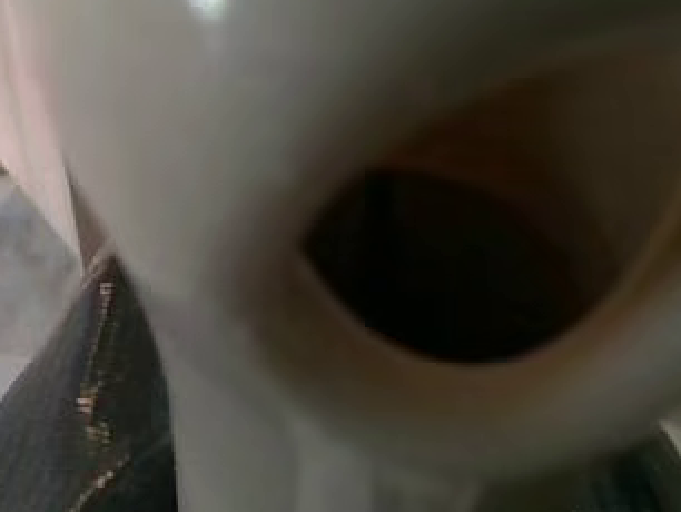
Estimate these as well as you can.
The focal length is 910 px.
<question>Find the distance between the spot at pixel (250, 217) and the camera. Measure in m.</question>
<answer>Roughly 0.064 m from the viewpoint.</answer>
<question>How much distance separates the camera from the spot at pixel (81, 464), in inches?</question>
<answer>Somewhere near 2.4 in.</answer>
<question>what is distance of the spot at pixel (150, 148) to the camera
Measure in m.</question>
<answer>0.067 m.</answer>
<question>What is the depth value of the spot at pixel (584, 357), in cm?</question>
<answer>The spot at pixel (584, 357) sits about 6.7 cm away.</answer>
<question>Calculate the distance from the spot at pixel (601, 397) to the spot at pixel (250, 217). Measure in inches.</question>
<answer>Roughly 1.1 in in a straight line.</answer>
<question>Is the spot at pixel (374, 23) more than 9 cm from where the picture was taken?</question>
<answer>No.</answer>
